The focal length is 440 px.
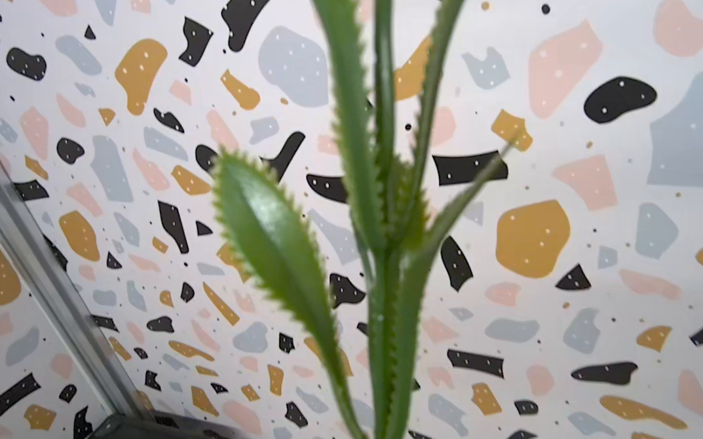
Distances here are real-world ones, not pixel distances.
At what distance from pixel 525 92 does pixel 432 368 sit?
0.870ft

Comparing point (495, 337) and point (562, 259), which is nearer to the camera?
point (562, 259)

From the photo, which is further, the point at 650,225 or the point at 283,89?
the point at 283,89

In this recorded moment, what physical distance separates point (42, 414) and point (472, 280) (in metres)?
0.578

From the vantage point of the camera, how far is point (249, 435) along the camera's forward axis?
62.2 cm

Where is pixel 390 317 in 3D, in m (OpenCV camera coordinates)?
(0.009, 0.020, 0.095)

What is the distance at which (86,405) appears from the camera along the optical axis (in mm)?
642

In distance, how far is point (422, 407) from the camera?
468mm

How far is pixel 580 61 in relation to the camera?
26.5 cm

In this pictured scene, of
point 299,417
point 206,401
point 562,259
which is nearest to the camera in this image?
point 562,259

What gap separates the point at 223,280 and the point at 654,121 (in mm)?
412

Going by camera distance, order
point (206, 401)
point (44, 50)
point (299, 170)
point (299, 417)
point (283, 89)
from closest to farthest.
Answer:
point (283, 89)
point (299, 170)
point (44, 50)
point (299, 417)
point (206, 401)

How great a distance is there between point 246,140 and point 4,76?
0.266m

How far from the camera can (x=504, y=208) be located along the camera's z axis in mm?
327

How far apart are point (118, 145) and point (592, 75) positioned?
41.8 cm

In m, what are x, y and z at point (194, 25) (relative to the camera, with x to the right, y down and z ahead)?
(-0.120, -0.141, 0.355)

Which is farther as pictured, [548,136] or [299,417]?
[299,417]

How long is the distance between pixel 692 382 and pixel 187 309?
1.664 feet

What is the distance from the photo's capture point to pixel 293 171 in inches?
15.20

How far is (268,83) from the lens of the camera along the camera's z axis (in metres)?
0.355

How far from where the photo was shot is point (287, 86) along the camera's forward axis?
1.147 feet

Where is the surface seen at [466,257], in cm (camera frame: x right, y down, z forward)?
(9.7, 2.9, 36.0)

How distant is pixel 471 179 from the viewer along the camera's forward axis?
0.328 meters
